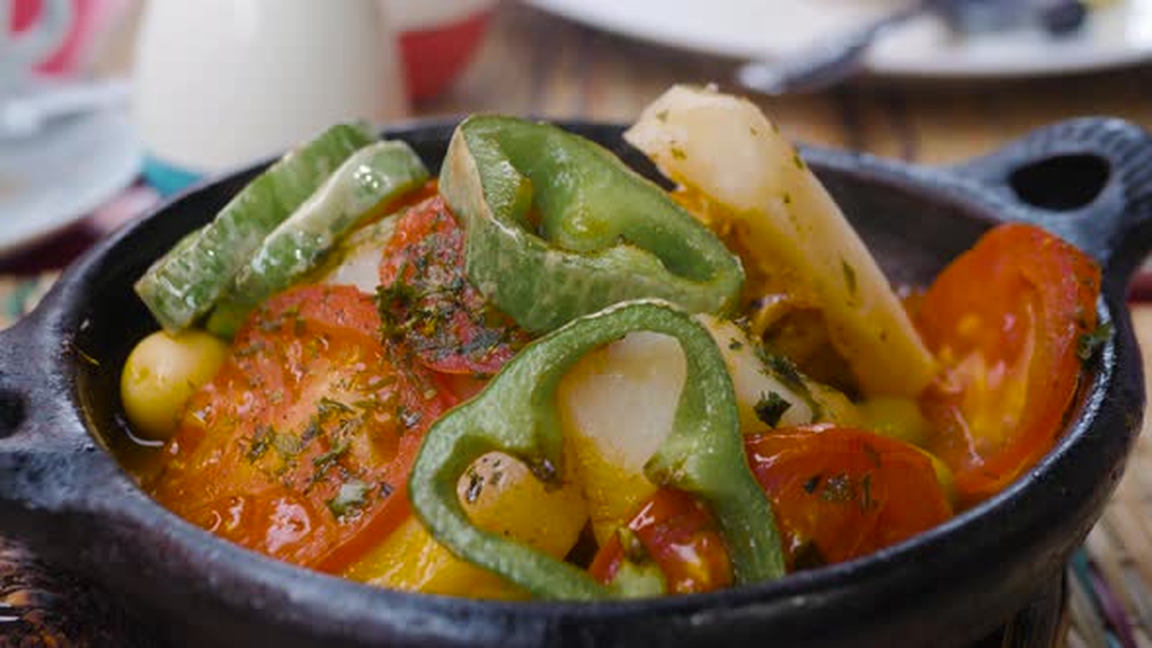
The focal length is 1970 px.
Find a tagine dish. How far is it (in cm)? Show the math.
Position in the image: (590, 367)
Edges: (129, 367), (1106, 336)
Size in pixels = √((1106 − 129)² + (367 − 336)²) = 977 px
True size ≈ 16.8 cm
Distance from the camera = focal length × true size ÷ size in pixels = 1970 × 16.8 ÷ 977 = 33.9 cm
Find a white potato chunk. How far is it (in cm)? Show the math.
Position in the image: (785, 227)
Edges: (668, 90), (926, 383)
Size in pixels = √((926 − 668)² + (383 − 90)²) = 390 px
True size ≈ 7.0 cm
Distance from the camera = focal length × true size ÷ size in pixels = 1970 × 7.0 ÷ 390 = 35.4 cm
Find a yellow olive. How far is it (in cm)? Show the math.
Position in the image: (166, 379)
Edges: (129, 422), (204, 332)
Size in pixels = √((204 − 129)² + (422 − 332)²) = 117 px
True size ≈ 2.1 cm
Distance from the camera = focal length × true size ÷ size in pixels = 1970 × 2.1 ÷ 117 = 35.4 cm
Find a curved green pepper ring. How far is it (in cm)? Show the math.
Position in the image: (541, 449)
Edges: (412, 469), (740, 442)
Size in pixels = √((740 − 412)² + (469 − 442)²) = 329 px
True size ≈ 5.1 cm
Distance from the camera = focal length × true size ÷ size in pixels = 1970 × 5.1 ÷ 329 = 30.5 cm
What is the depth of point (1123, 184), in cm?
40.2
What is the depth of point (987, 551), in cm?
29.6
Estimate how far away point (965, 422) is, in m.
0.374
